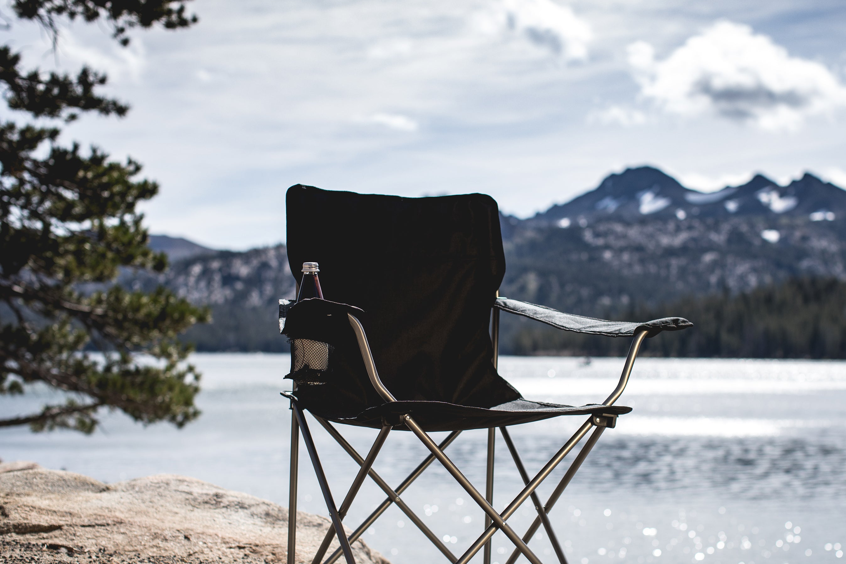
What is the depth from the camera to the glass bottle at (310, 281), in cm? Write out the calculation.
Opposite edges: (309, 261), (309, 298)
Actual size across the line of sight ≈ 10.2 cm
Apparent size = 298 − 261 = 37 px
Focal length ≈ 850 px
Depth = focal length × actual size ÷ apparent size = 850 × 10.2 ÷ 37 = 234.3 cm
